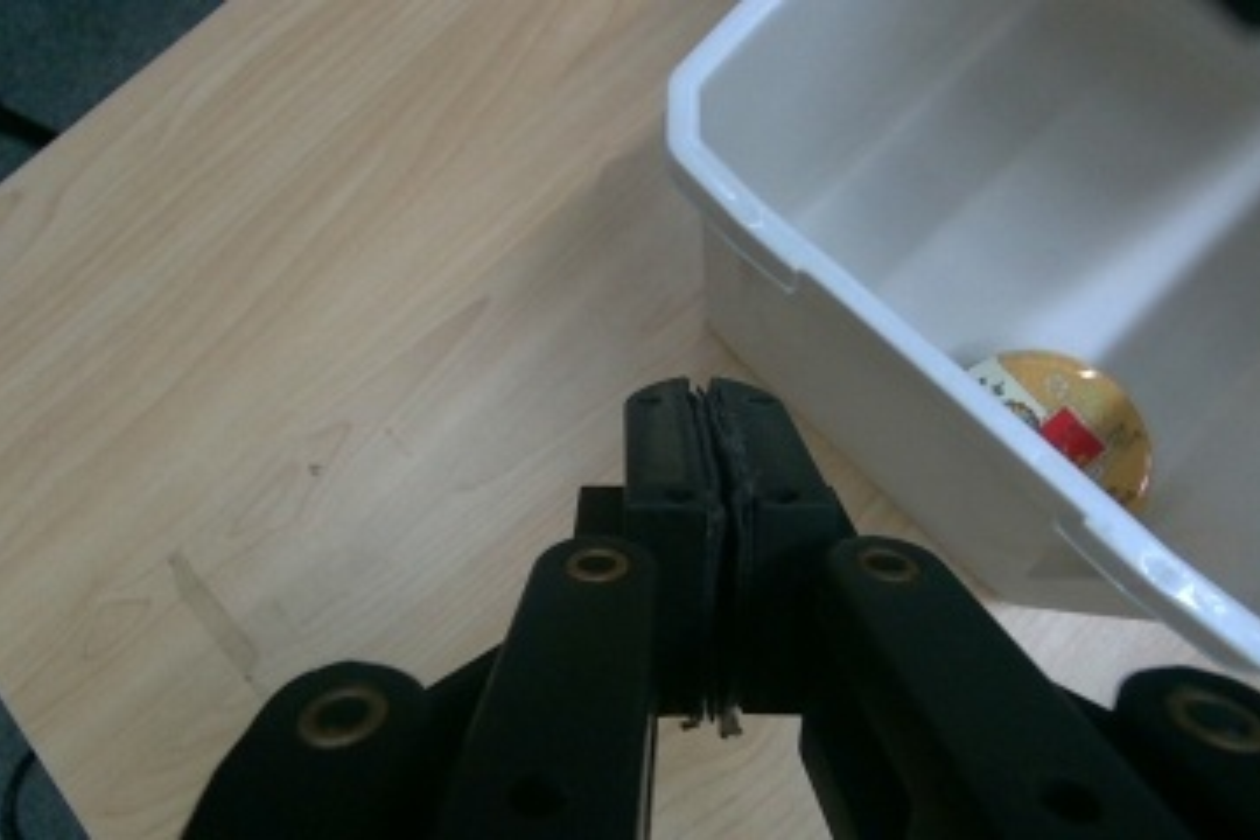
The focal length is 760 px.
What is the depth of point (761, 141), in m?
0.227
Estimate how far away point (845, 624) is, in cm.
7.1
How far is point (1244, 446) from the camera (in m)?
0.261
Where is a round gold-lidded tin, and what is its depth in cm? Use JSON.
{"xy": [1051, 390], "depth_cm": 24.2}
